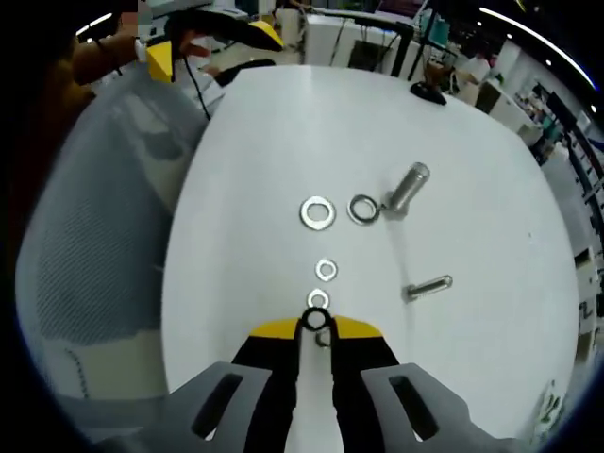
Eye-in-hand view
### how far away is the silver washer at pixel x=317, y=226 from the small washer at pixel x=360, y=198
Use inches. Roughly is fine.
2

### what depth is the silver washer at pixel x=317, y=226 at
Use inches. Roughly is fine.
7

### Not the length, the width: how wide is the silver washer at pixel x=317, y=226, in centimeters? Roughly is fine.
3

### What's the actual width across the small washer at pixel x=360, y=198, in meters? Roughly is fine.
0.03

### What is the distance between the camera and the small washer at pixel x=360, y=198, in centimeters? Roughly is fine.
21

